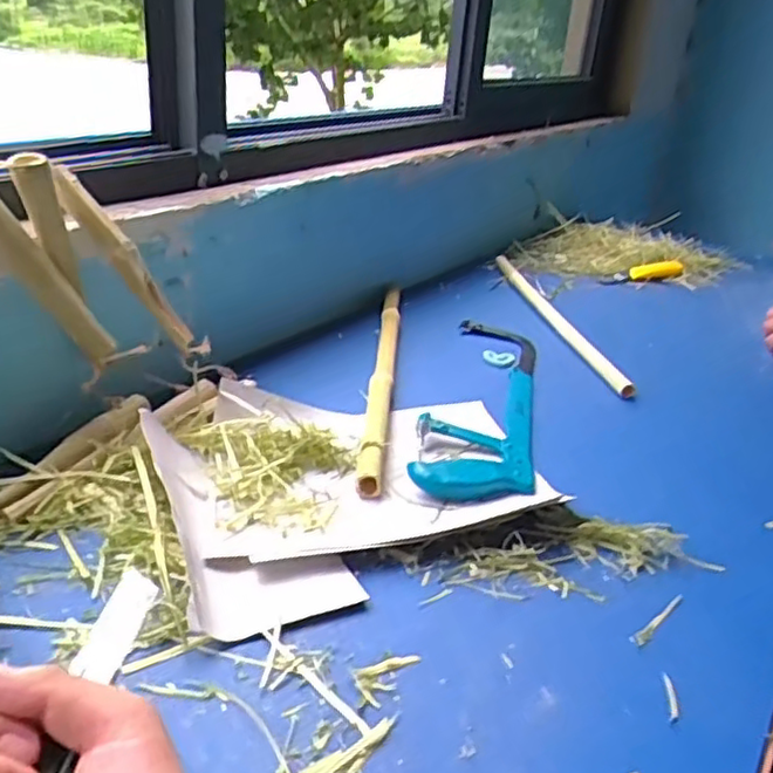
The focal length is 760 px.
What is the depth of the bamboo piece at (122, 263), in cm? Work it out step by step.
Edge pixels: (51, 168), (193, 341)
Physical size ≈ 19.5 cm
Size in pixels = sqrt((193 - 51)^2 + (341 - 168)^2) = 224 px
Distance = focal length * physical size / size in pixels = 760 * 19.5 / 224 = 66.2 cm
